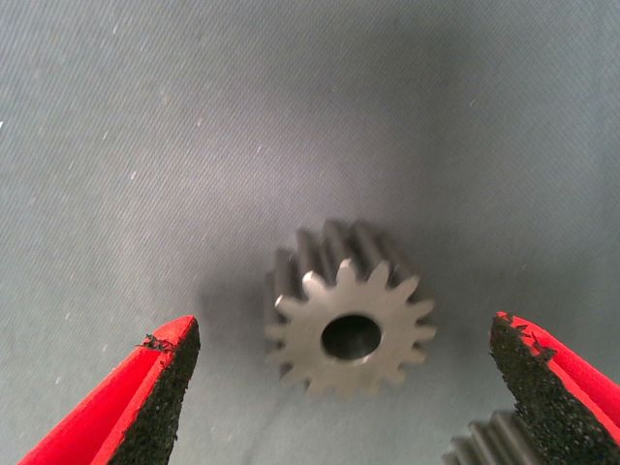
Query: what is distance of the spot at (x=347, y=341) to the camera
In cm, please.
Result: 9.2 centimetres
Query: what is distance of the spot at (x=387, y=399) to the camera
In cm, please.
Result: 13.1 centimetres
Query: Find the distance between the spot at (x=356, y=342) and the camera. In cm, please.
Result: 9.1 centimetres
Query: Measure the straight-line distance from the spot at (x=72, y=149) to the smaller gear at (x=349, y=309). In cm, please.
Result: 7.7 centimetres
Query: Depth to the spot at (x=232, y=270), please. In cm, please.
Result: 10.5 centimetres
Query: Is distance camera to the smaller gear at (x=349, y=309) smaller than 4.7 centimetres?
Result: no
